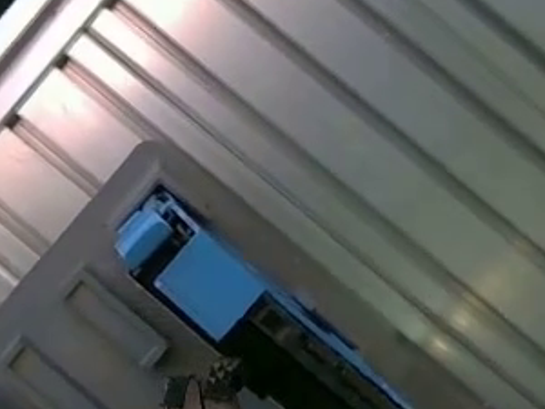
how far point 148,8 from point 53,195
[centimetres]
10.7
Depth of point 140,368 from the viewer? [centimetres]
35.8
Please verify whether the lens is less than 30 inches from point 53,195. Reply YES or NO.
YES.
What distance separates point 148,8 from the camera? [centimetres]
35.7
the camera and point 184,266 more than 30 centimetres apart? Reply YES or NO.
NO.
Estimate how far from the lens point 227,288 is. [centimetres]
21.4
